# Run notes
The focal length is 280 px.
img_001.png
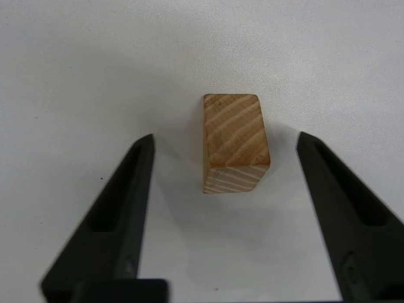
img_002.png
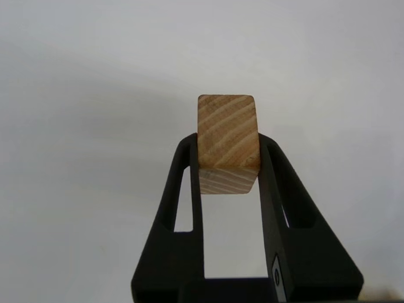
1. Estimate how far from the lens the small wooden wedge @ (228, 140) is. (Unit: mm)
about 119mm
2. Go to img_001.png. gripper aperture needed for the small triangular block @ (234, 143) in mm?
about 27mm
